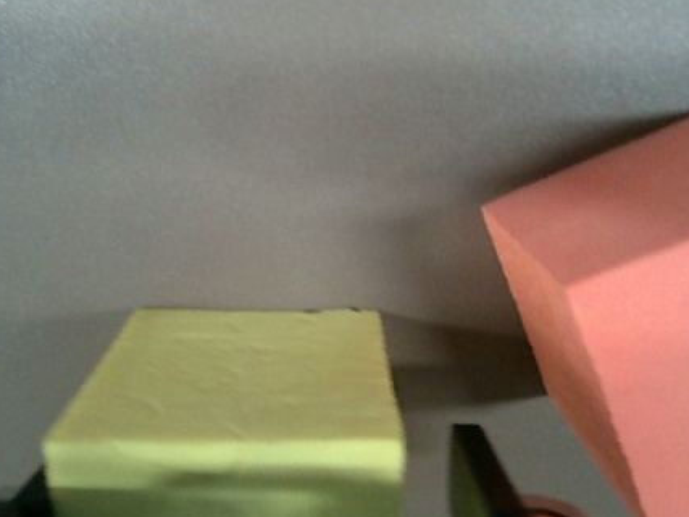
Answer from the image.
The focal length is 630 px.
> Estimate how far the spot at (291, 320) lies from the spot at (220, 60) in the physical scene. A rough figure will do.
7 cm
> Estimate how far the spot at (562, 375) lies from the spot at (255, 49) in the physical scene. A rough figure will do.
10 cm
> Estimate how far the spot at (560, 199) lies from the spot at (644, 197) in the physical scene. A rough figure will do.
2 cm
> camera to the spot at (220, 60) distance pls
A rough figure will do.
15 cm
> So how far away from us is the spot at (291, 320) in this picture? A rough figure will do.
16 cm
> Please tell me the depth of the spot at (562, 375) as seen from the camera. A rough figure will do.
14 cm
